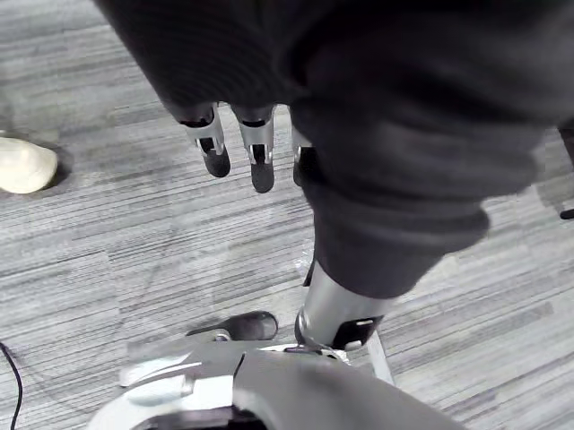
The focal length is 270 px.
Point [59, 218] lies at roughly 538 mm from the camera.
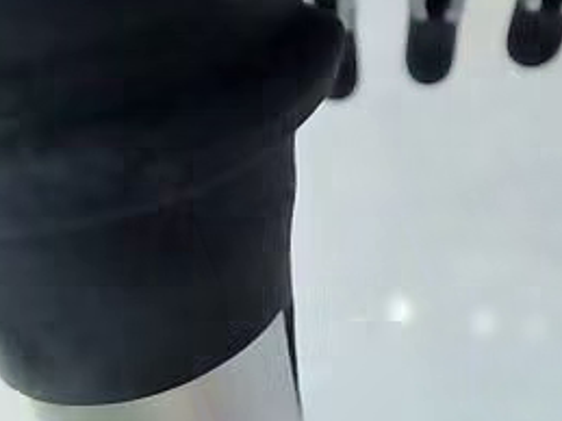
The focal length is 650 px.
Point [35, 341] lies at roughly 78 mm from the camera.
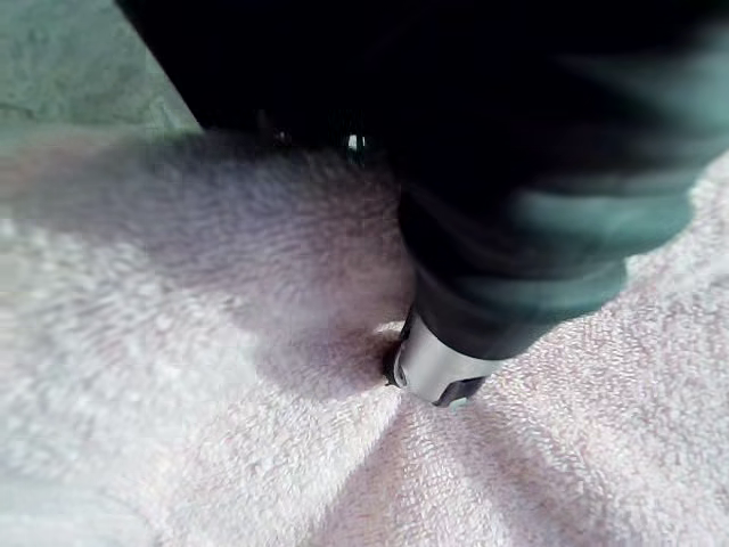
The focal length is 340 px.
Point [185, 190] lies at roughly 98 mm from the camera.
